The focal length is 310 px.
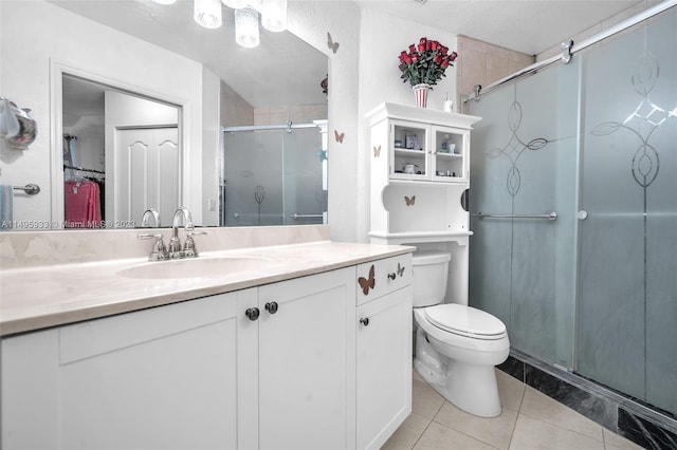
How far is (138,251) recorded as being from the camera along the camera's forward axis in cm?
107

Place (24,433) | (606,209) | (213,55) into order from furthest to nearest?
(606,209), (213,55), (24,433)

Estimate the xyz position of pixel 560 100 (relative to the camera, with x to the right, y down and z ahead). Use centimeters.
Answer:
(126, -71, 177)

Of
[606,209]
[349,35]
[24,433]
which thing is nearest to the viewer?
[24,433]

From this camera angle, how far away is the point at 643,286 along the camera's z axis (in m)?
1.42

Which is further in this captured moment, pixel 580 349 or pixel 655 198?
pixel 580 349

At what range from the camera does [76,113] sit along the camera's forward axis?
958 mm

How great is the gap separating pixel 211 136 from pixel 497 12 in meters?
1.99

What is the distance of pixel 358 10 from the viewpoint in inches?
76.2

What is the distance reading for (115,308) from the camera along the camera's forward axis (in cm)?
53

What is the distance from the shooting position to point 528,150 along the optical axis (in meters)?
1.94

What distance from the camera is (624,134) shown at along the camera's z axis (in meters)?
1.48

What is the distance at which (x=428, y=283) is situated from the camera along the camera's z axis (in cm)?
185

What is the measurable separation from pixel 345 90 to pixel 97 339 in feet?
5.67

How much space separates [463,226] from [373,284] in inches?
45.2

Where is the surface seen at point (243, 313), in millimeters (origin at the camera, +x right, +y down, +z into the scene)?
(-221, 206, 724)

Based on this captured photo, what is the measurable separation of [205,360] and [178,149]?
0.88 metres

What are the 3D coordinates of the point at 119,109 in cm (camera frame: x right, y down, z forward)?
(-75, -39, 105)

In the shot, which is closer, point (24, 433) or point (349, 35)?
point (24, 433)

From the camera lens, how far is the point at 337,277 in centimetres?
99

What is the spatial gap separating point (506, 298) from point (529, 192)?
712 mm

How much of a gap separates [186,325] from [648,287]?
1891mm

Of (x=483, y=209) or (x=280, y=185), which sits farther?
(x=483, y=209)
